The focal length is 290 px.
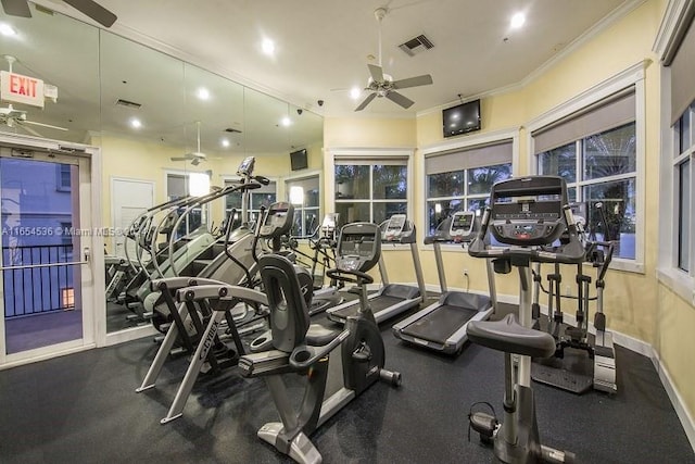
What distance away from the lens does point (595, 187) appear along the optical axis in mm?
3771

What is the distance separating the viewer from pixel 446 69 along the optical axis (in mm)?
4562

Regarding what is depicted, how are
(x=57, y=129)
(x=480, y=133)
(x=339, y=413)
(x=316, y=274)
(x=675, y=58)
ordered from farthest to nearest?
(x=316, y=274)
(x=480, y=133)
(x=57, y=129)
(x=675, y=58)
(x=339, y=413)

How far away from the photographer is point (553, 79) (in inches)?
170

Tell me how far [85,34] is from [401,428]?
5209mm

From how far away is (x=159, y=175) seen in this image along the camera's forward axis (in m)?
4.27

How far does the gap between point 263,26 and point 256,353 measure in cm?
370

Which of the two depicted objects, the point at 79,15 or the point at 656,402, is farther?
the point at 79,15

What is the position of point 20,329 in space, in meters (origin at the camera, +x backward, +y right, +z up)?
(-3.72, -4.15, -1.24)

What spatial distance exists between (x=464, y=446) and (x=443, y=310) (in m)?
2.45

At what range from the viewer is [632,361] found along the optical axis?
9.63ft

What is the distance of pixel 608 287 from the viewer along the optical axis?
136 inches

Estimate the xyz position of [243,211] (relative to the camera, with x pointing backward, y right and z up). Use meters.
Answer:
(-3.66, -1.29, 0.26)

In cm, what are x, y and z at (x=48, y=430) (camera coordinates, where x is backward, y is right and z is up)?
(-207, -210, -140)

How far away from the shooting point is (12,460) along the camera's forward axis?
1812 mm

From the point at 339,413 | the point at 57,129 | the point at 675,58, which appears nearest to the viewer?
the point at 339,413

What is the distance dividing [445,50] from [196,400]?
16.3 feet

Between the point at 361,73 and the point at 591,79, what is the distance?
3.07 meters

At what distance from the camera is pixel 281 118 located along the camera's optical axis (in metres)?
5.90

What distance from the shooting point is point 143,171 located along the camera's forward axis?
411 centimetres

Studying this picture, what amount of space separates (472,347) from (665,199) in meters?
2.37

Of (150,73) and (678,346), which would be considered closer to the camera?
(678,346)

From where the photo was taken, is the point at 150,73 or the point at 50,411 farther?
the point at 150,73
